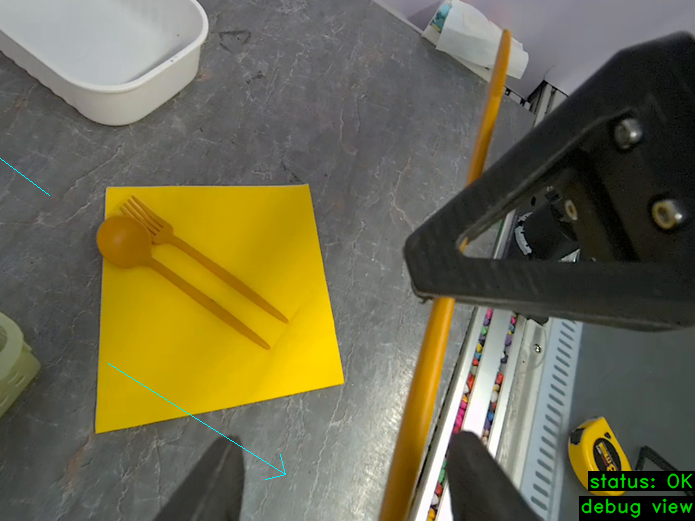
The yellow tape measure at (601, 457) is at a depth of 395 mm.
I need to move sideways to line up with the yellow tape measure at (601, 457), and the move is 255 mm right.
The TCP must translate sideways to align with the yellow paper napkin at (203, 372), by 111 mm left.
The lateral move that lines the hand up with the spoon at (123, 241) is 183 mm left.
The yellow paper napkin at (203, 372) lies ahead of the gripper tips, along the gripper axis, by 197 mm.
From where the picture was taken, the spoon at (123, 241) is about 354 mm away.
